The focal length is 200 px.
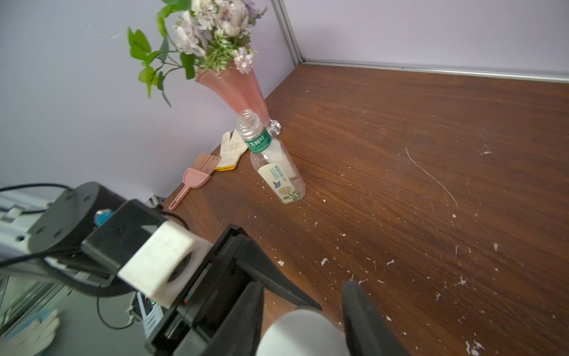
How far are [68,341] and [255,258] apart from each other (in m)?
0.624

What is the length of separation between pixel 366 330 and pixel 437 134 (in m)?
0.453

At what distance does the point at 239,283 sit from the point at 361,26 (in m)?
0.653

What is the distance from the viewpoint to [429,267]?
0.290 metres

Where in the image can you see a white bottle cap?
[303,334]

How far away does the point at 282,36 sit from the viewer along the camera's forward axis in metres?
0.733

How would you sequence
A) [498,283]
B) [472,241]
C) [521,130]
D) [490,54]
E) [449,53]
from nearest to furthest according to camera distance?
[498,283] → [472,241] → [521,130] → [490,54] → [449,53]

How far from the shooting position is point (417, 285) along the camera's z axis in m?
0.284

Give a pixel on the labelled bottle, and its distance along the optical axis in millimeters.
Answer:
(275, 163), 350 millimeters

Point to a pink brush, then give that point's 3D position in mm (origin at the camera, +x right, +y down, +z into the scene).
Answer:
(195, 175), at (-305, -11, 613)

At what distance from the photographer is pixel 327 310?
307 mm

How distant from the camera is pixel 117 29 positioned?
0.459 m

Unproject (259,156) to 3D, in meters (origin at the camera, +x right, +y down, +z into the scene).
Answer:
(-0.060, -0.036, 0.341)

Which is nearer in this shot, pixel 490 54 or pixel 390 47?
pixel 490 54

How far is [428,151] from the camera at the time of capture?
0.392 metres

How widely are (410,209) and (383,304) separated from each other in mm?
150

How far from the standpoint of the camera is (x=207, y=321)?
161mm

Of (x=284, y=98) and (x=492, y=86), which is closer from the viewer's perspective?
(x=492, y=86)

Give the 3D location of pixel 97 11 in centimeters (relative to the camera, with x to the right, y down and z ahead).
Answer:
(-42.8, -34.0, 43.3)

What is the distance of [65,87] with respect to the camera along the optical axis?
0.439 meters
